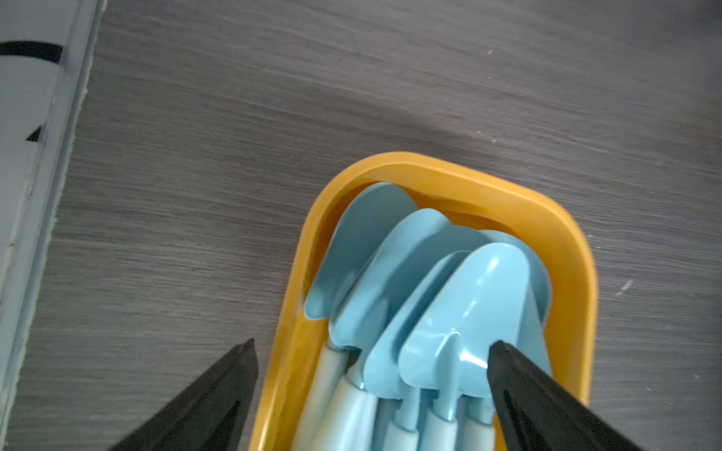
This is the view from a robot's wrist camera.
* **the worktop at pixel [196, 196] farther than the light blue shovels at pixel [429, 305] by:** 3.9 cm.
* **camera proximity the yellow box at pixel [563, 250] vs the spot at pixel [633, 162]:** The yellow box at pixel [563, 250].
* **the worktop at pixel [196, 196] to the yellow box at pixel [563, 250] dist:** 22.5 cm.
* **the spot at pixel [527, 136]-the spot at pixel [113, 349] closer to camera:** The spot at pixel [113, 349].
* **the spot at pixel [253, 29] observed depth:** 18.1 cm.
